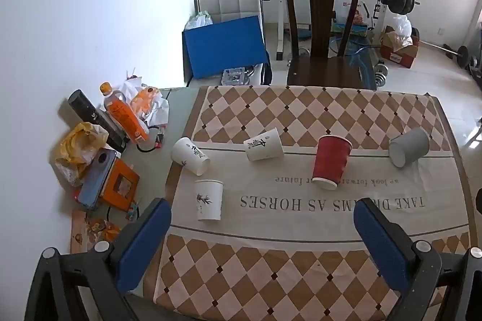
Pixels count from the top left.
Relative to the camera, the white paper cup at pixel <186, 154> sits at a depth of 53 cm.
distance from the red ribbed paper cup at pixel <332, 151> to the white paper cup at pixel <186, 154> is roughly 35 cm
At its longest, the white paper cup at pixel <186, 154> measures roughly 10 cm.
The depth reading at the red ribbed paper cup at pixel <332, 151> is 49 cm.
